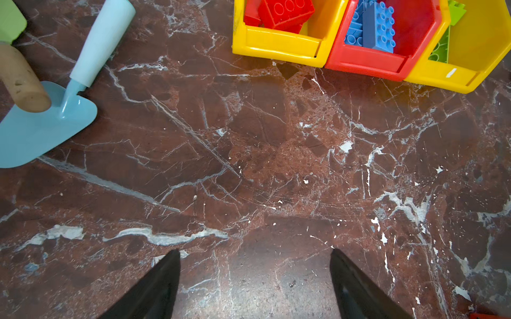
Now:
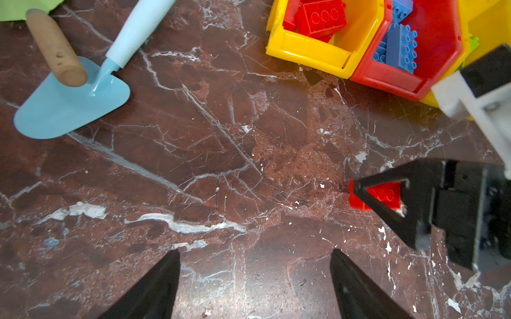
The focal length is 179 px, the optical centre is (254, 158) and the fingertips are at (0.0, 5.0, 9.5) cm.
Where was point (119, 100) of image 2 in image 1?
[88, 119]
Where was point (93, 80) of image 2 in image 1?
[59, 103]
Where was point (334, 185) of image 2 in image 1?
[319, 179]
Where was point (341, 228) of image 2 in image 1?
[330, 224]
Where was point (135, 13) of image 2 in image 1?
[94, 31]
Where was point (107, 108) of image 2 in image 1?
[75, 128]
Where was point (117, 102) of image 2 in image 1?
[85, 121]
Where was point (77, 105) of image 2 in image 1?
[44, 130]
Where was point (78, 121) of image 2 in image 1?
[47, 145]
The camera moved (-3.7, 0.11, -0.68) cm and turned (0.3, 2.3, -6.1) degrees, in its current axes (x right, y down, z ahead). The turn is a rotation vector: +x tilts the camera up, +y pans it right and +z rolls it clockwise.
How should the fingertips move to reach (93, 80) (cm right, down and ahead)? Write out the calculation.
Same point in image 1: (59, 103)
Lens distortion: small
With the camera's turn undone = (59, 103) rotated by (-0.3, -2.3, 6.1) degrees = (50, 80)
Parallax in x = 50 − 93 = -43 px
Pixels from centre = 50 − 254 = -204 px
Depth = (focal length × move right − pixels from centre × move ahead) ÷ parallax = (179 × (-3.7) − (-204) × (-0.68)) ÷ (-43) = (-662.3 − 138.72) ÷ (-43) = -801.02 ÷ (-43) = 18.6 cm
Right of the camera ≈ -16.8 cm
Down from the camera ≈ -7.6 cm
Offset = (right, down, depth) − fingertips = (-16.8, -7.6, 18.6) − (0.0, 5.0, 9.5) = (-16.8, -12.6, 9.1) cm
Would the fingertips close on that exact spot? no
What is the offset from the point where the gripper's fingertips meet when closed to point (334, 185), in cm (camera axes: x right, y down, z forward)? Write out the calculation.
Same point in image 1: (319, 179)
Lens distortion: small
With the camera's turn undone = (319, 179) rotated by (-0.3, -2.3, 6.1) degrees = (308, 186)
Parallax in x = 308 − 334 = -26 px
Pixels from centre = 308 − 254 = 54 px
Depth = (focal length × move right − pixels from centre × move ahead) ÷ parallax = (179 × (-3.7) − 54 × (-0.68)) ÷ (-26) = (-662.3 − (-36.72)) ÷ (-26) = -625.58 ÷ (-26) = 24.1 cm
Right of the camera ≈ 10.8 cm
Down from the camera ≈ 3.4 cm
Offset = (right, down, depth) − fingertips = (10.8, 3.4, 24.1) − (0.0, 5.0, 9.5) = (10.8, -1.6, 14.6) cm
Would the fingertips close on that exact spot? no
